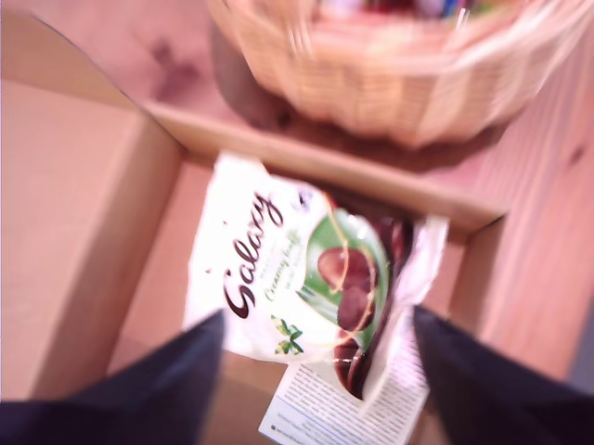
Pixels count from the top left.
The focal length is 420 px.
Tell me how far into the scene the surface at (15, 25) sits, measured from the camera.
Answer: About 20.0 centimeters.
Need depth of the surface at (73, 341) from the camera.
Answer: About 23.3 centimeters.
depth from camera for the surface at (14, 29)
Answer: About 20.3 centimeters.
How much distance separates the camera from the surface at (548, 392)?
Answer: About 7.9 centimeters.
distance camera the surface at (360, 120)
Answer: About 23.0 centimeters.
